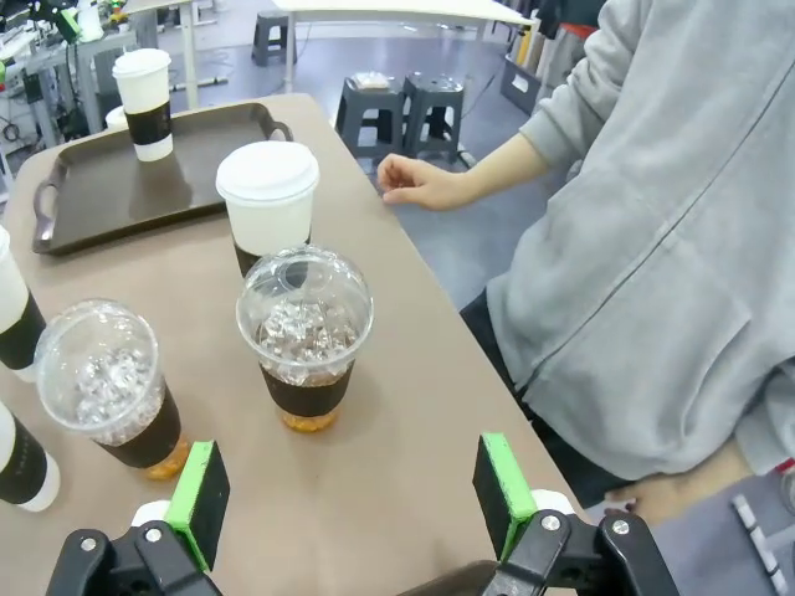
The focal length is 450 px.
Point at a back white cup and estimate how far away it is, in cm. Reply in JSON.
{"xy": [267, 200], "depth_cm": 34.1}
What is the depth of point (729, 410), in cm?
34.1
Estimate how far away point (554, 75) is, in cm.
242.3
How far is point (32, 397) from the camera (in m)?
0.352
